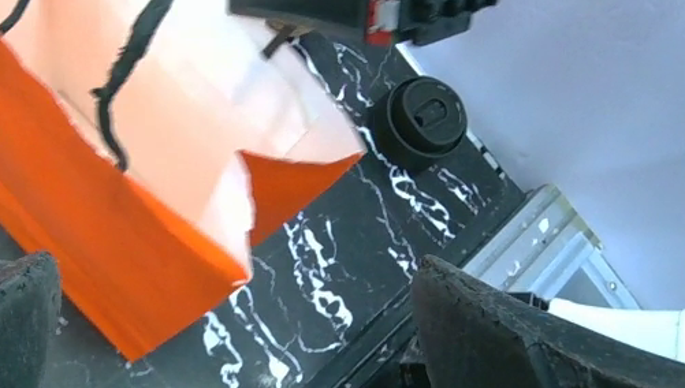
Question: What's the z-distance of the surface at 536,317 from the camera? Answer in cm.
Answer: approximately 10.9 cm

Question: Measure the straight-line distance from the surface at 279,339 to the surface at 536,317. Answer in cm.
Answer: approximately 41.0 cm

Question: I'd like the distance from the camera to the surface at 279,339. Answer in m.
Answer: approximately 0.496 m

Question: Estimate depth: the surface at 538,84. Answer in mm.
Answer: approximately 669 mm

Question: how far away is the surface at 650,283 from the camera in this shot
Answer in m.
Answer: approximately 0.718 m

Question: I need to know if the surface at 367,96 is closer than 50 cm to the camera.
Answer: no

